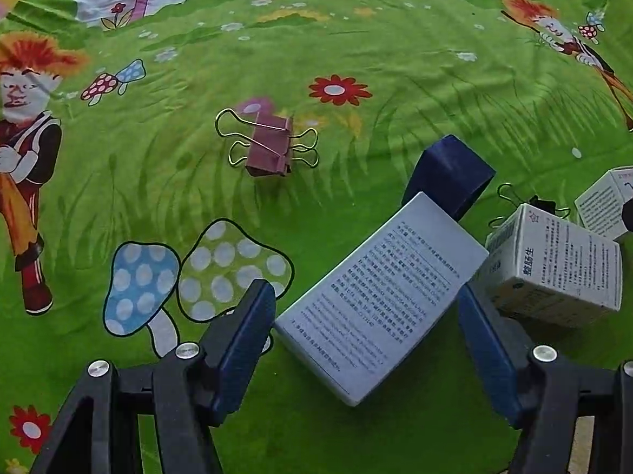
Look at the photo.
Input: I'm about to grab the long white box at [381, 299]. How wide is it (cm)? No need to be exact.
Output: 4
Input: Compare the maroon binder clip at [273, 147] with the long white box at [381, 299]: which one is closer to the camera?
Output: long white box
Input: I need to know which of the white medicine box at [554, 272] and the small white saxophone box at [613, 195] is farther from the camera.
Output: small white saxophone box
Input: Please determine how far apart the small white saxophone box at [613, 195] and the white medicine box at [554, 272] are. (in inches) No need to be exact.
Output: 3
